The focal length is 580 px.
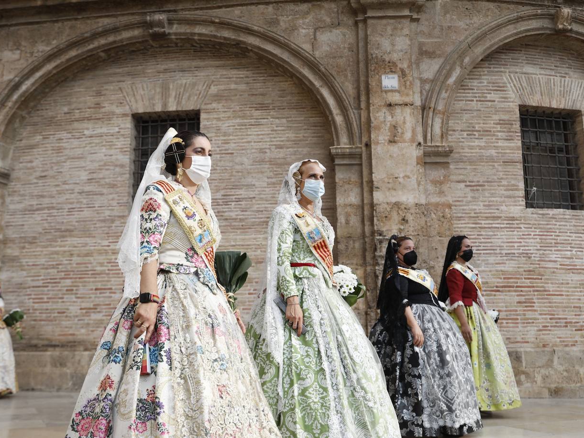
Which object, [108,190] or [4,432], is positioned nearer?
[4,432]

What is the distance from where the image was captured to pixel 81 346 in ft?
28.1

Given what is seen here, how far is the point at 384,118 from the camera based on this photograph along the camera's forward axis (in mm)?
8253

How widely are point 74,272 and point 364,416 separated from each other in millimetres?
6554

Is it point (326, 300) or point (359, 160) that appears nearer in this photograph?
point (326, 300)

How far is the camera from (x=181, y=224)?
2.93 m

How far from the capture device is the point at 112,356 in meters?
2.64

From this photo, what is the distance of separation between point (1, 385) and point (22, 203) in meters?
2.82

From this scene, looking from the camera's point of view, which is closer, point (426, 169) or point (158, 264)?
point (158, 264)

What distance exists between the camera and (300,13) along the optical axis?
888 centimetres

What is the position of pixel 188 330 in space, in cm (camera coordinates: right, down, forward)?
(-48, 51, 269)

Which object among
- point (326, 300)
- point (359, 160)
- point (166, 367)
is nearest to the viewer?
point (166, 367)

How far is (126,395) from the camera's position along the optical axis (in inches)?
98.9

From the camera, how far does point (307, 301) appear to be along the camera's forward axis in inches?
149

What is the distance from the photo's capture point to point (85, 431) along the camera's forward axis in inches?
101

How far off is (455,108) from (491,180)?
121 cm

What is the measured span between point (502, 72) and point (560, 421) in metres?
5.46

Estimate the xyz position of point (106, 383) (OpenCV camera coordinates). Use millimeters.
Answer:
(-819, 727, 2587)

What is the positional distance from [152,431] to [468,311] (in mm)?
4195

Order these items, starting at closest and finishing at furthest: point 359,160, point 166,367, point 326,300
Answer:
point 166,367
point 326,300
point 359,160

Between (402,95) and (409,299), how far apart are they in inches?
162

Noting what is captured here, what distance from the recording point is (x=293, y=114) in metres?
8.91

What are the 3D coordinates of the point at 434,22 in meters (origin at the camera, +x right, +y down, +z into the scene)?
(2.13, -2.94, 8.74)
